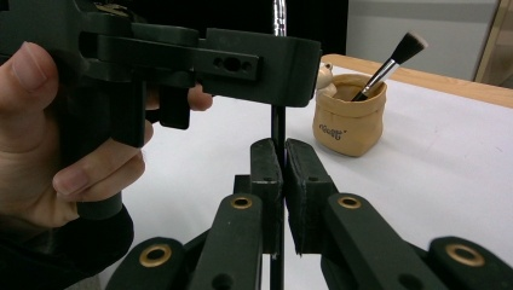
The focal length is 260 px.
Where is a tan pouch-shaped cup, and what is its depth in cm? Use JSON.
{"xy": [347, 121], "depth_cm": 29.2}
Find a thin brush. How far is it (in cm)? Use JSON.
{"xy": [411, 45], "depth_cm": 26.4}
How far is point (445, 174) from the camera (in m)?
0.275
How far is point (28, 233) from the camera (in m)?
0.160
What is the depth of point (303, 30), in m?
1.269
